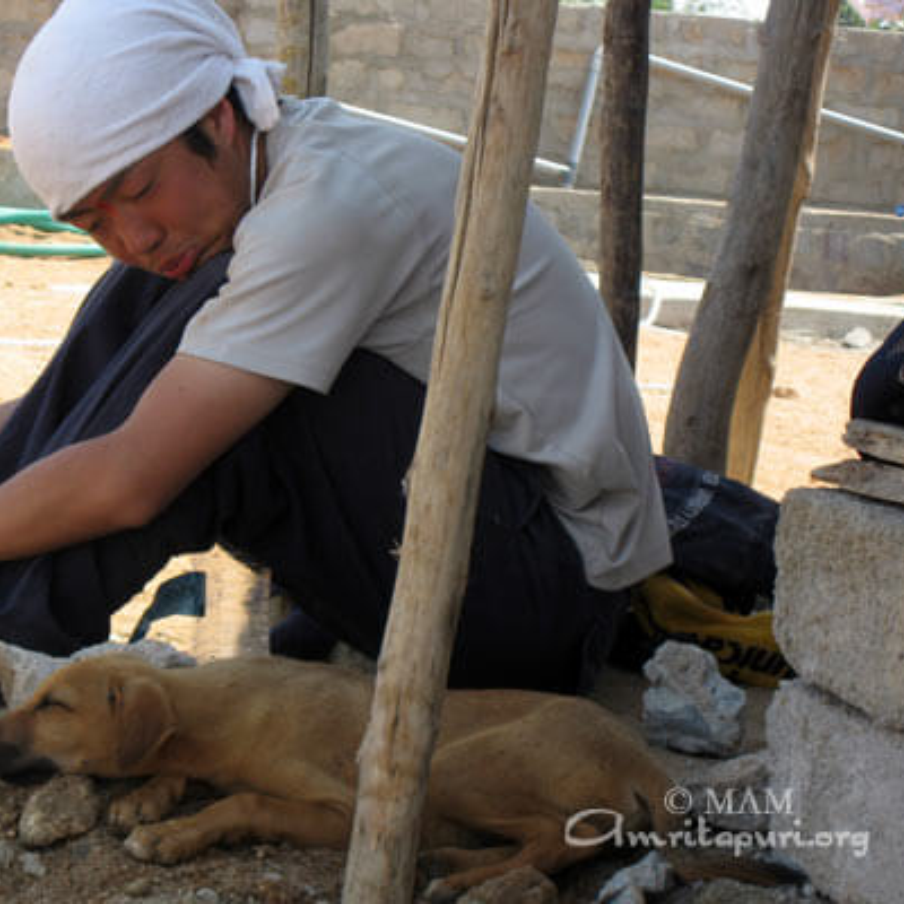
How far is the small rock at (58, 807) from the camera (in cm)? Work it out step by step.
Edge pixels: (19, 814), (101, 814)
Actual size ≈ 12.1 cm
Size in the image = 101 - 19 = 82 px
Focal length ≈ 1420 px
Distance = focal length * actual size / size in the image = 1420 * 12.1 / 82 = 209.5 cm
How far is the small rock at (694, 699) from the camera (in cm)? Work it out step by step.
Edge pixels: (694, 645), (694, 755)
Actual size ≈ 20.0 cm
Size in the image = 755 - 645 = 110 px
Distance = focal length * actual size / size in the image = 1420 * 20.0 / 110 = 258.2 cm
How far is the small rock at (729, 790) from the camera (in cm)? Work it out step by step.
Edge pixels: (687, 786), (768, 786)
Actual size ≈ 12.5 cm
Size in the image = 768 - 687 = 81 px
Distance = focal length * actual size / size in the image = 1420 * 12.5 / 81 = 219.1 cm
